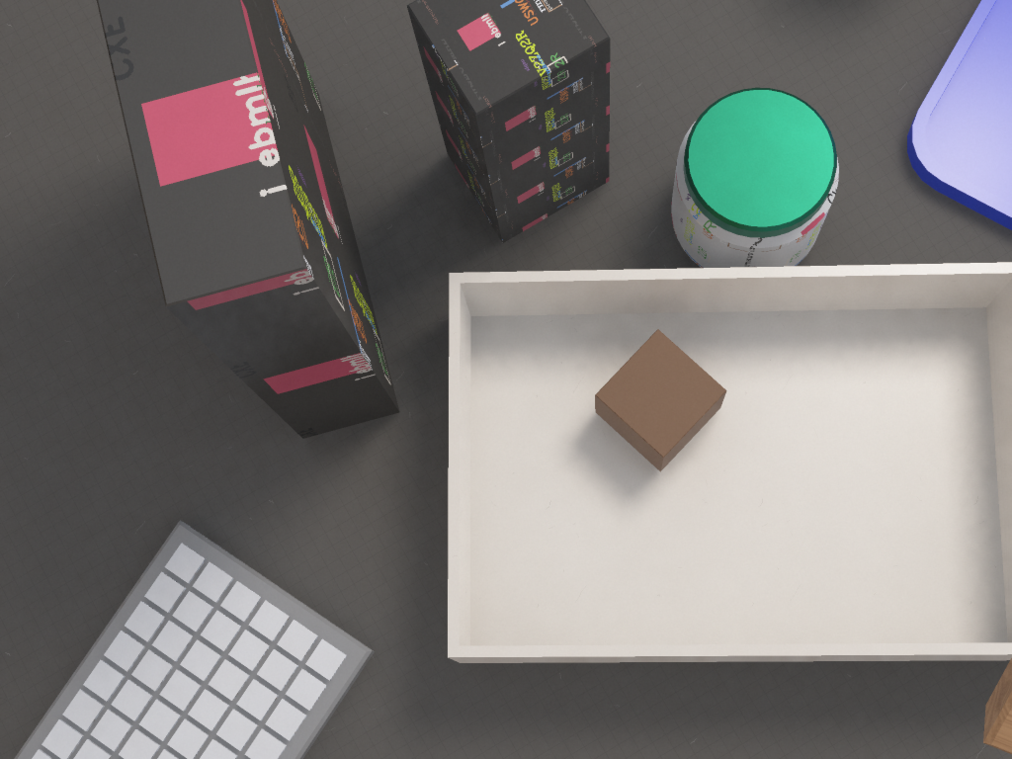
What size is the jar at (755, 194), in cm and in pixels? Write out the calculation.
Physical size: about 9.5 cm
Edge pixels: (755, 88), (755, 266)
Apparent size = 266 - 88 = 178 px
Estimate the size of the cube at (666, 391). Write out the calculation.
Physical size: about 5.7 cm
Edge pixels: (623, 438), (694, 362)
Apparent size = sqrt((694 - 623)^2 + (438 - 362)^2) = 104 px
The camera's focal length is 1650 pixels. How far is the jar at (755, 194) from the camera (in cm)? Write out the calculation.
Depth = focal length * physical size / apparent size = 1650 * 9.5 / 178 = 88.1 cm
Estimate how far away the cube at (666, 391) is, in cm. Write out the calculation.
Depth = focal length * physical size / apparent size = 1650 * 5.7 / 104 = 90.4 cm
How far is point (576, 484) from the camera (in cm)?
91.6
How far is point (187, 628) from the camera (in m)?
0.901
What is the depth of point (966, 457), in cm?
90.7
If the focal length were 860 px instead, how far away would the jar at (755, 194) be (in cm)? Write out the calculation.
Depth = focal length * physical size / apparent size = 860 * 9.5 / 178 = 45.9 cm
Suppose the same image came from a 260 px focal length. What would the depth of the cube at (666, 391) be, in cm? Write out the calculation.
Depth = focal length * physical size / apparent size = 260 * 5.7 / 104 = 14.2 cm
